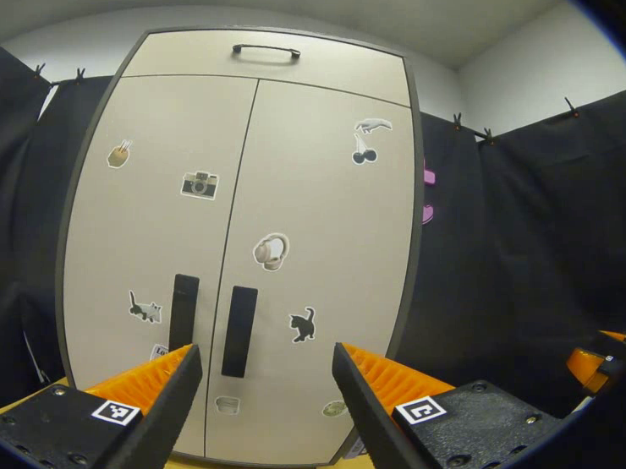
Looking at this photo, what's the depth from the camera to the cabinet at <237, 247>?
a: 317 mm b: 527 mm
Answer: a
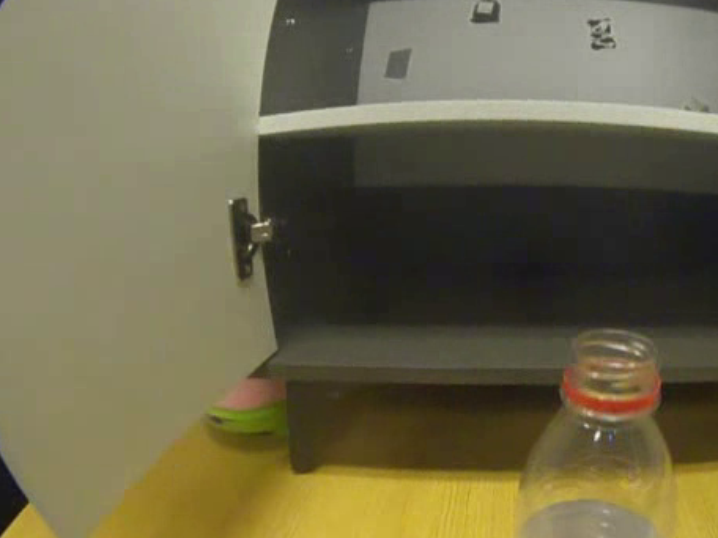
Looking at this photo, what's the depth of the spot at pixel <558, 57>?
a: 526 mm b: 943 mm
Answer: a
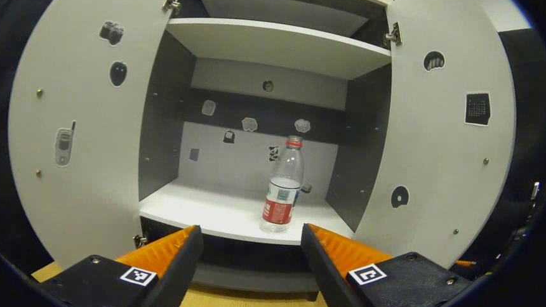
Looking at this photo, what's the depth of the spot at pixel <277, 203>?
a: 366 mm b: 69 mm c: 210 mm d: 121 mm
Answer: a
